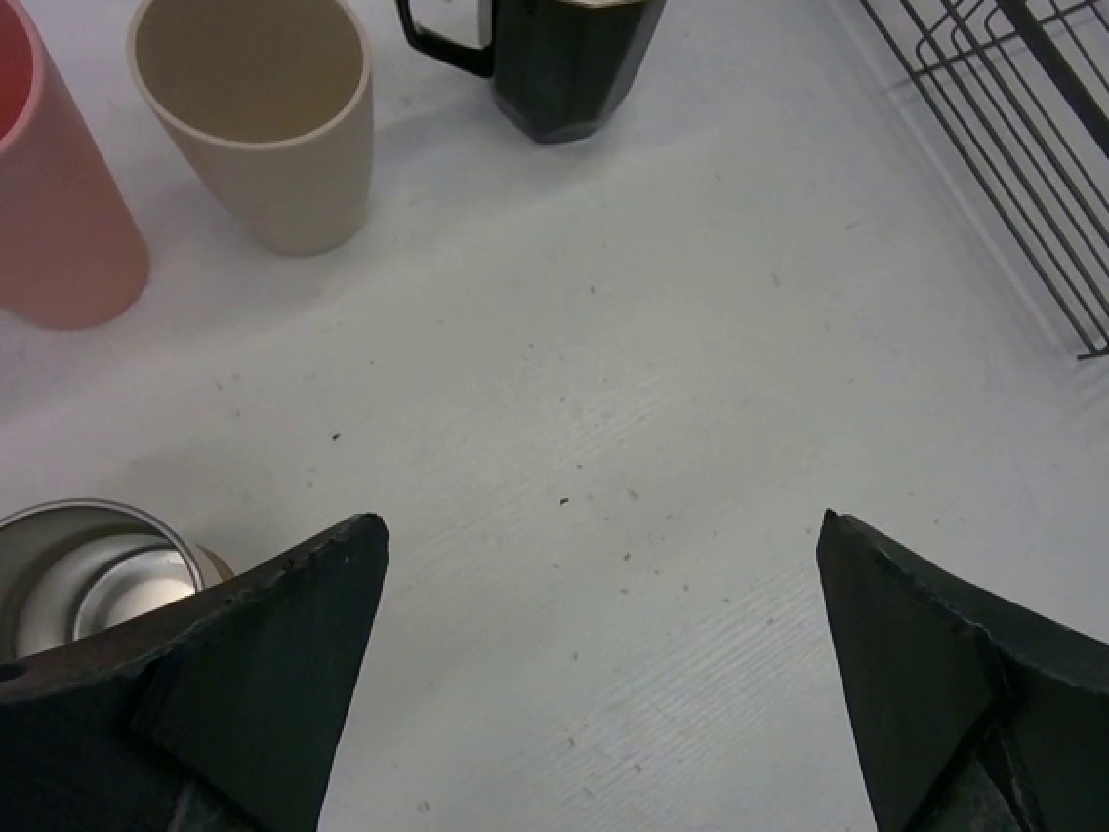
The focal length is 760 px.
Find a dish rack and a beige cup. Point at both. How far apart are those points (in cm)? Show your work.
Dish rack: pixel (1096, 118), depth: about 34.5 cm
Beige cup: pixel (248, 55), depth: about 29.5 cm
Difference across the image: about 36.2 cm
Depth difference = 34.5 - 29.5 = 5.0 cm
Straight-line distance = sqrt(difference across the image^2 + depth difference^2) = sqrt(36.2^2 + 5.0^2) = 36.5 cm
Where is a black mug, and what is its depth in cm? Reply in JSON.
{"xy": [571, 22], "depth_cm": 30.1}
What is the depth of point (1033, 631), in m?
0.089
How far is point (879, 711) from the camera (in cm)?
11.6
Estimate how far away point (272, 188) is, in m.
0.280
